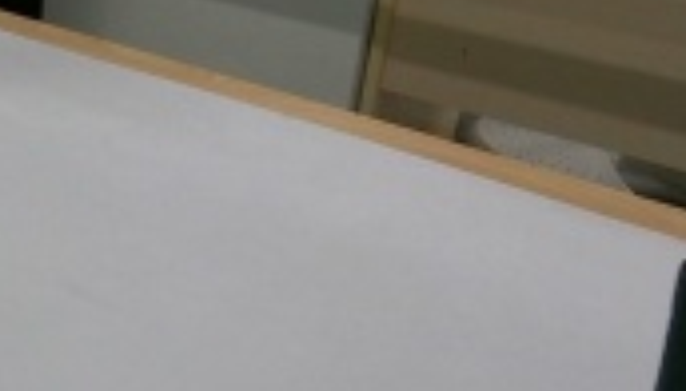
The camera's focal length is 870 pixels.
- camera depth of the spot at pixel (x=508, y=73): 4.9 feet
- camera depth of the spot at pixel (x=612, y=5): 4.6 feet
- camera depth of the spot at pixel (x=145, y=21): 5.7 feet
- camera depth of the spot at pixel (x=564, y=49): 4.8 feet
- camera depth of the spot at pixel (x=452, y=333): 1.0 feet
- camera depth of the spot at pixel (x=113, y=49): 2.0 feet
